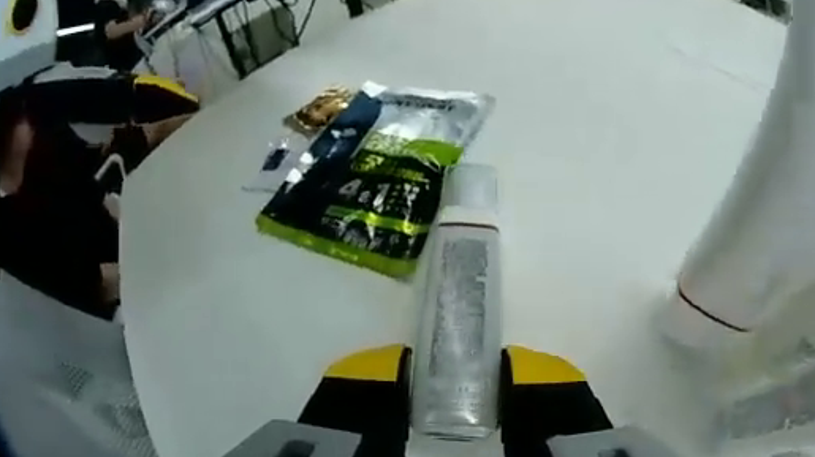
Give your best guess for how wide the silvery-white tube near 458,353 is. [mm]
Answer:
27 millimetres
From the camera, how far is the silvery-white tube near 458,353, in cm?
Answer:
9.7 centimetres
